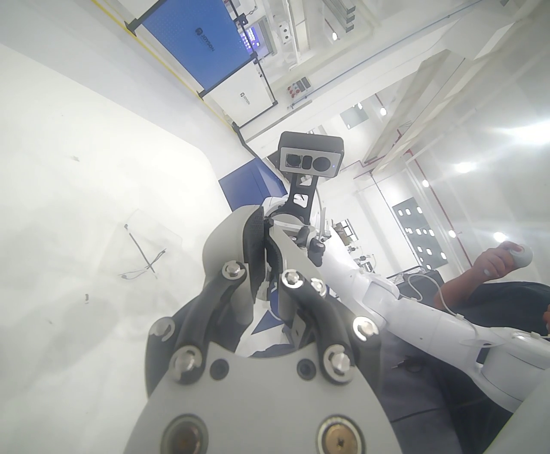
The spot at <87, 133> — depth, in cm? 32.8 cm
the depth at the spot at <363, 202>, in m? 7.453 m
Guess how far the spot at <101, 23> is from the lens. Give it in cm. 166.7 cm
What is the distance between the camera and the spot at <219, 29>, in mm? 2566 mm
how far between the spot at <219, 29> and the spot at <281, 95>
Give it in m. 2.005 m
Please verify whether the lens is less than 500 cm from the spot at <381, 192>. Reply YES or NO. NO
